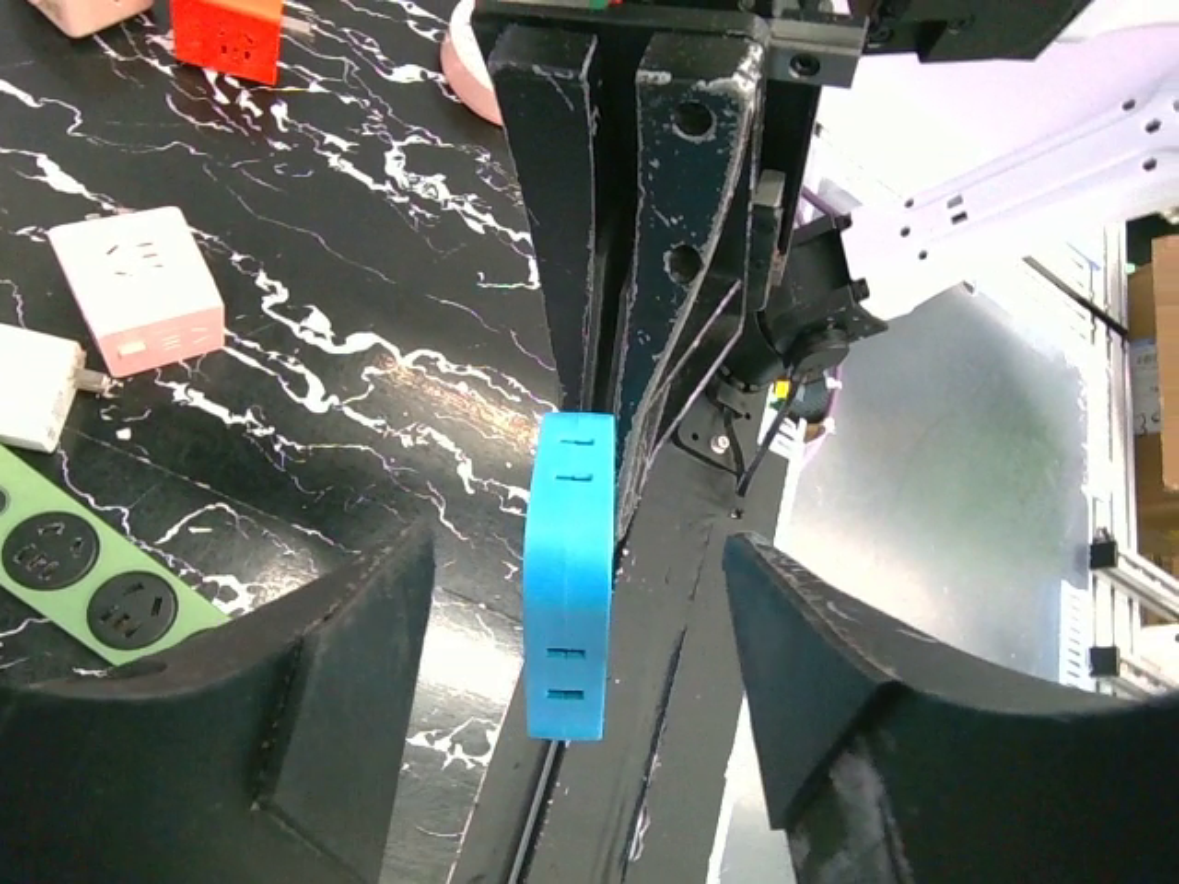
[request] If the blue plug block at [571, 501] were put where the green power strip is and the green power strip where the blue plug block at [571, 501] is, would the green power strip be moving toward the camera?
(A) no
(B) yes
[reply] (B)
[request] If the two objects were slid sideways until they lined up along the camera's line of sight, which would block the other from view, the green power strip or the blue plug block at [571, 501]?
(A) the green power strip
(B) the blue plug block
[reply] (B)
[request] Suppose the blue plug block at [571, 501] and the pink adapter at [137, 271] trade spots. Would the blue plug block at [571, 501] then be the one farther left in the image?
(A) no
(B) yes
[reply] (B)
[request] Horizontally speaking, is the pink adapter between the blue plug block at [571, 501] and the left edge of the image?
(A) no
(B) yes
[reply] (B)
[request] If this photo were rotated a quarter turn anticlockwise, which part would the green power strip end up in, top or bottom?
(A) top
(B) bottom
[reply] (B)
